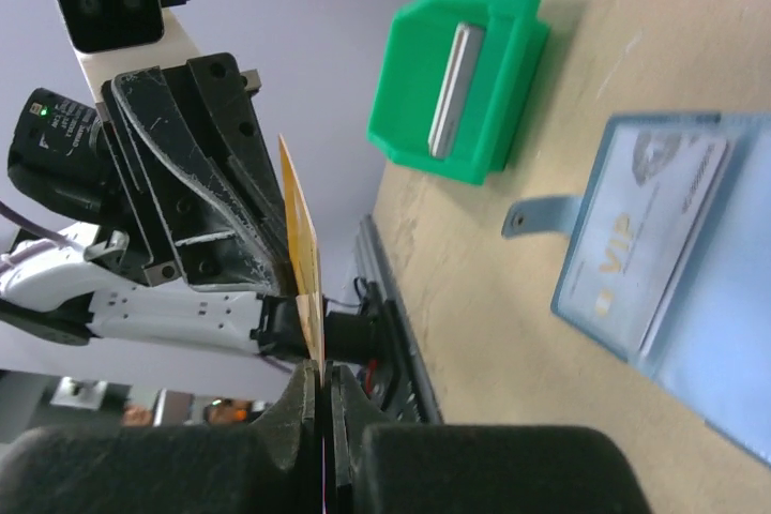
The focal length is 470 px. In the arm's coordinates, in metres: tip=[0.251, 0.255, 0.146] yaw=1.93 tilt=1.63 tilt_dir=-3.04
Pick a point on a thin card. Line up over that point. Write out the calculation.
Thin card: at (662, 165)
Where the gripper would land: (676, 403)
Error right in the picture: about 0.066 m, ignoring height (the point only appears left of the landing spot because of the viewpoint)
Error up in the picture: about 0.064 m
Picture right, in the arm's axes = (cos(yaw), sin(yaw)) = (cos(1.93), sin(1.93)) = (-0.352, 0.936)
Picture up, in the arm's axes = (-sin(yaw), cos(yaw)) = (-0.936, -0.352)
Move = error right * picture right + error up * picture up = 0.066 * (-0.352, 0.936) + 0.064 * (-0.936, -0.352) = (-0.083, 0.039) m
New position = tip + move = (0.251, 0.255) + (-0.083, 0.039) = (0.168, 0.294) m
Distance to move = sqrt((-0.083)^2 + 0.039^2) = 0.092 m
Lined up already (within 0.02 m)? 0.092 >= 0.02, so no
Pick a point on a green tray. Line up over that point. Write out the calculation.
Green tray: at (422, 31)
Where the gripper would land: (676, 403)
Error right in the picture: about 0.077 m, ignoring height (the point only appears left of the landing spot because of the viewpoint)
Error up in the picture: about 0.333 m
Picture right, in the arm's axes = (cos(yaw), sin(yaw)) = (cos(1.93), sin(1.93)) = (-0.352, 0.936)
Picture up, in the arm's axes = (-sin(yaw), cos(yaw)) = (-0.936, -0.352)
Move = error right * picture right + error up * picture up = 0.077 * (-0.352, 0.936) + 0.333 * (-0.936, -0.352) = (-0.339, -0.045) m
New position = tip + move = (0.251, 0.255) + (-0.339, -0.045) = (-0.088, 0.210) m
Distance to move = sqrt((-0.339)^2 + (-0.045)^2) = 0.342 m
Lined up already (within 0.02 m)? 0.342 >= 0.02, so no
